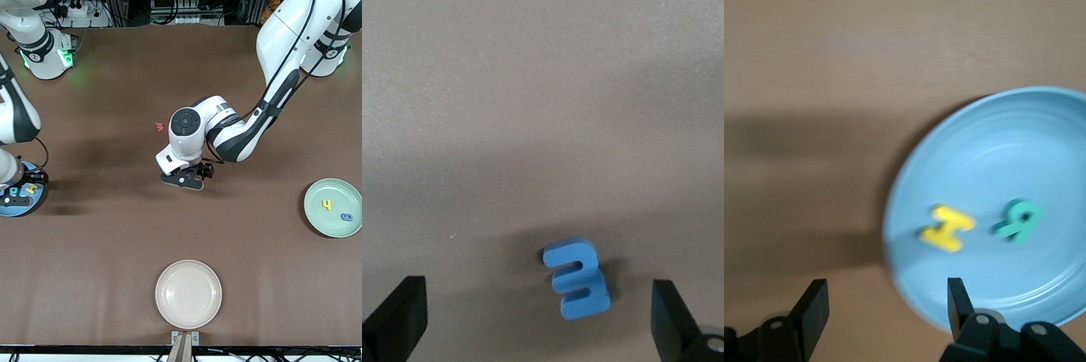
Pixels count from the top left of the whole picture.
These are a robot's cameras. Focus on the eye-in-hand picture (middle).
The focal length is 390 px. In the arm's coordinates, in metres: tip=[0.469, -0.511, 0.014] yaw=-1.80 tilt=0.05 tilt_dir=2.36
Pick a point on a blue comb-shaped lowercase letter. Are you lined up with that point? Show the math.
Blue comb-shaped lowercase letter: pixel (580, 279)
Where the gripper would land: (544, 274)
Gap right in the image: about 0.017 m
Gap up in the image: about 0.000 m
Image right, in the arm's axes = (cos(yaw), sin(yaw)) = (cos(-1.80), sin(-1.80)) = (-0.227, -0.974)
Image up, in the arm's axes = (-sin(yaw), cos(yaw)) = (0.974, -0.227)
Move = gap right * image right + gap up * image up = 0.017 * (-0.227, -0.974) + 0.000 * (0.974, -0.227) = (-0.004, -0.017) m
Goal = tip + move = (0.469, -0.511) + (-0.004, -0.017) = (0.465, -0.528) m
Length of the move = sqrt((-0.004)^2 + (-0.017)^2) = 0.017 m
Lined up (within 0.02 m)? 0.017 < 0.02, so yes
